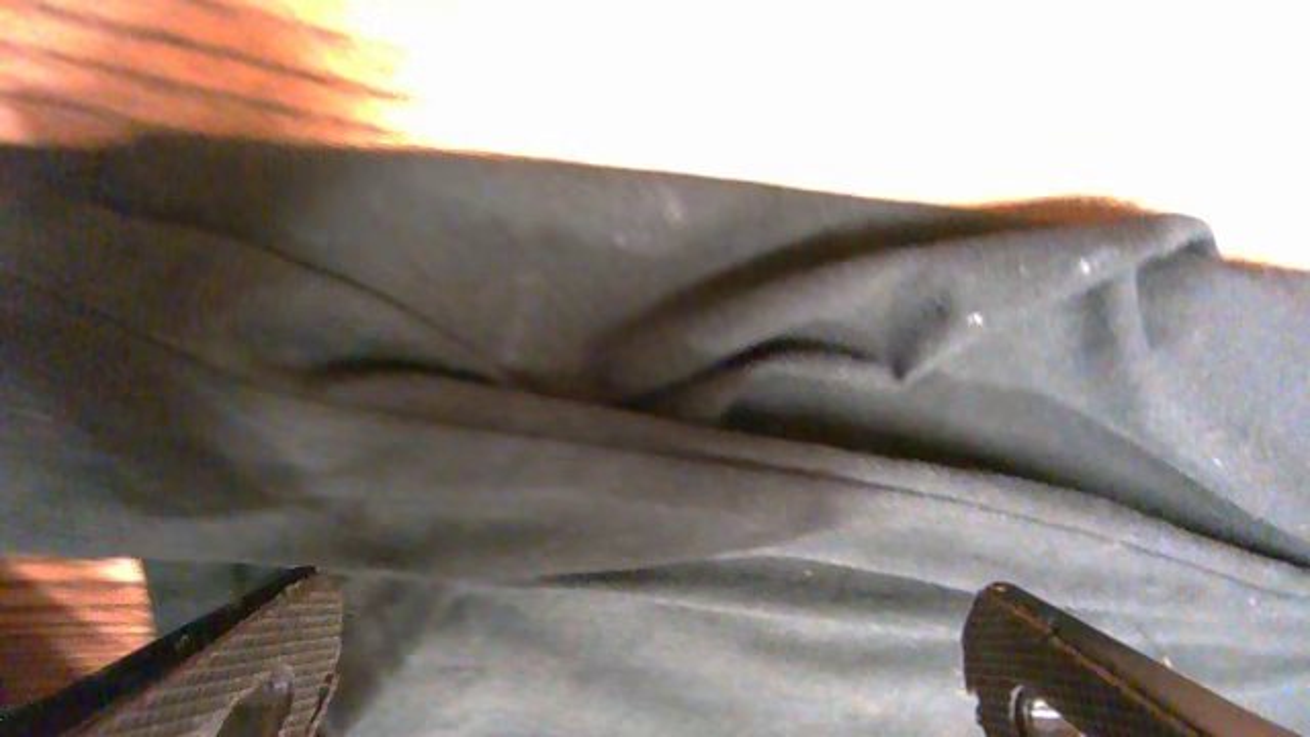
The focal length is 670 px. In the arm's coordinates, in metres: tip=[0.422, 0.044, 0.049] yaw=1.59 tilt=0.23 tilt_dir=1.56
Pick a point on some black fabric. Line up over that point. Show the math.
Black fabric: at (662, 420)
Where the gripper would land: (595, 417)
Offset right in the picture ≈ 0.015 m
Offset up in the picture ≈ -0.003 m
Picture right, in the arm's axes = (cos(yaw), sin(yaw)) = (cos(1.59), sin(1.59)) = (-0.019, 1.000)
Picture up, in the arm's axes = (-sin(yaw), cos(yaw)) = (-1.000, -0.019)
Move = offset right * picture right + offset up * picture up = 0.015 * (-0.019, 1.000) + (-0.003) * (-1.000, -0.019) = (0.003, 0.015) m
New position = tip + move = (0.422, 0.044) + (0.003, 0.015) = (0.425, 0.059) m
Length of the move = sqrt(0.003^2 + 0.015^2) = 0.015 m
Lined up before the move (within 0.02 m)? 0.015 < 0.02, so yes
